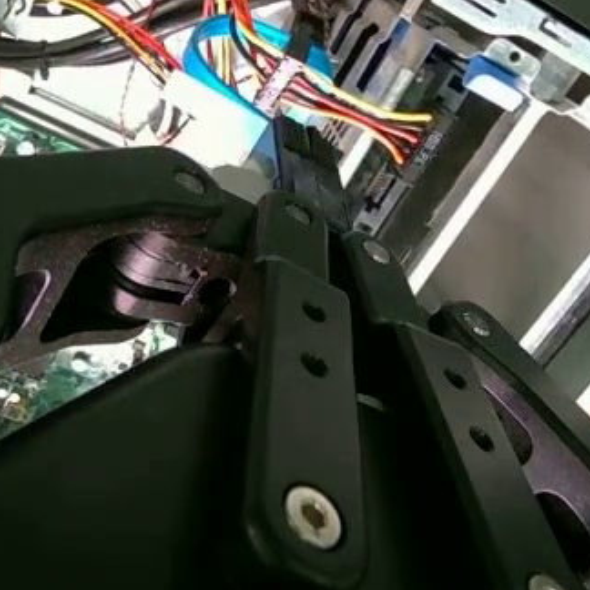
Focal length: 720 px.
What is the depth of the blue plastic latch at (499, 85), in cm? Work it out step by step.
Actual size ≈ 1.9 cm
Endpoints: (468, 68), (524, 99)
Size in the image = √((524 - 468)² + (99 - 68)²) = 64 px
Depth = focal length × actual size / size in the image = 720 × 1.9 / 64 = 21.4 cm
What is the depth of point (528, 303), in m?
0.27
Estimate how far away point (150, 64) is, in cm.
27.7
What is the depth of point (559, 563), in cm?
7.2
